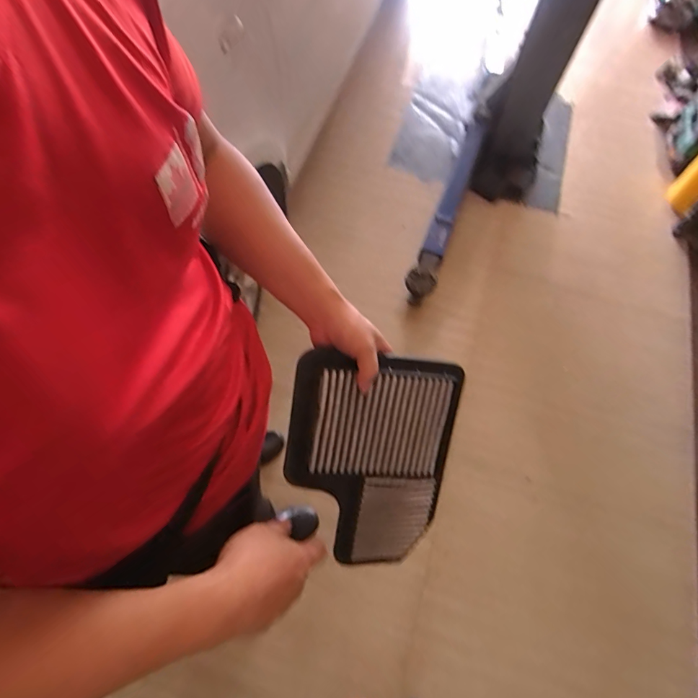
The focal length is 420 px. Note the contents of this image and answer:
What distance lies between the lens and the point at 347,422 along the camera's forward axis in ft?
1.729

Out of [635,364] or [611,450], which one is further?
[635,364]

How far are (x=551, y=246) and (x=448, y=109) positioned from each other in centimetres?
88.6

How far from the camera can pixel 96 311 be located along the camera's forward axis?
227mm

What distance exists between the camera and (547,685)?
4.021 ft

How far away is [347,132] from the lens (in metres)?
2.121

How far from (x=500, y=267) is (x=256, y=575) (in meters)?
1.751

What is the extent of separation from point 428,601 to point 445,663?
0.514 ft

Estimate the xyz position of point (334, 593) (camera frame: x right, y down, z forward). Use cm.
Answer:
(-4.2, 73.4, 126.1)

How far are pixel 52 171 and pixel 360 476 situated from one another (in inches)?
18.24

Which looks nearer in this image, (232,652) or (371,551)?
(371,551)

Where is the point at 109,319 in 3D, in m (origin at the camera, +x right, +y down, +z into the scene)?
(-0.137, -0.017, 0.240)

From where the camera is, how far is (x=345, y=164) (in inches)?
82.34

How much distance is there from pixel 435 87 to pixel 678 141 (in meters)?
1.256

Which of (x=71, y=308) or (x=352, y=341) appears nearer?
(x=71, y=308)

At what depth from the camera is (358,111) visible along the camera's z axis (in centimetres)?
214.8

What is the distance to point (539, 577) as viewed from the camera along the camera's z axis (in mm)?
1332

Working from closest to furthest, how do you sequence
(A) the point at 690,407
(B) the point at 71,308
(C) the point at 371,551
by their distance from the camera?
1. (B) the point at 71,308
2. (C) the point at 371,551
3. (A) the point at 690,407

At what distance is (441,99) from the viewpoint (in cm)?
217.3

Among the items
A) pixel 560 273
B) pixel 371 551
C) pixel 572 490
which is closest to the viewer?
pixel 371 551

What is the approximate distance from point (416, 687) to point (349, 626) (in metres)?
0.228

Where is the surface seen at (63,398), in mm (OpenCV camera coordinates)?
(-147, 25, 216)

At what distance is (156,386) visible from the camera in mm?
315
